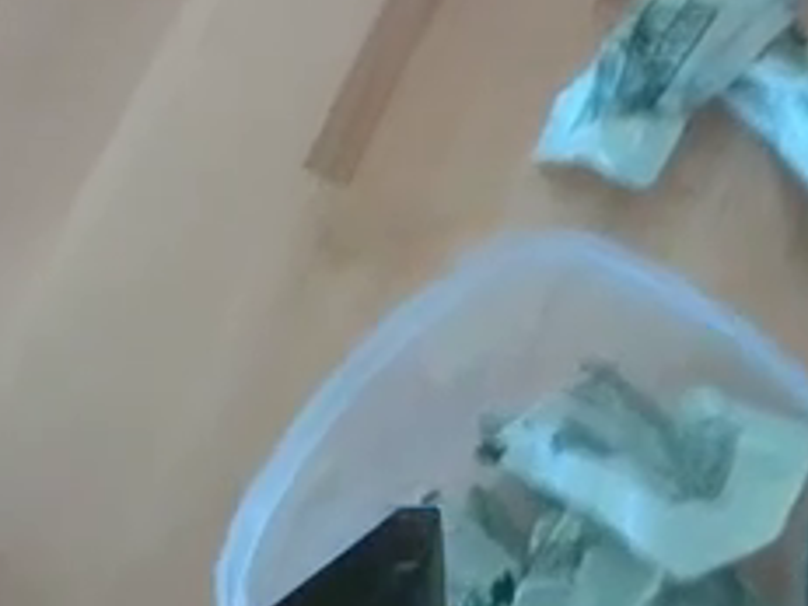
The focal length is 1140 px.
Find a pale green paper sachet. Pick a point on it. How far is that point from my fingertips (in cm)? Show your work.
Where the fingertips would meet: pixel (633, 558), depth ≈ 11.0 cm
Pale green paper sachet: pixel (694, 33), depth ≈ 22.2 cm
Ahead = object depth - fingertip depth = 22.2 - 11.0 = 11.2 cm
Right of the fingertips ≈ 2.3 cm
Down from the fingertips ≈ -8.3 cm
Distance = √(ahead² + right² + down²) = √(11.2² + 2.3² + (-8.3)²) = 14.1 cm
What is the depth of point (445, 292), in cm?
17.1
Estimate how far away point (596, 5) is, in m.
0.244
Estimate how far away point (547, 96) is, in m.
0.238
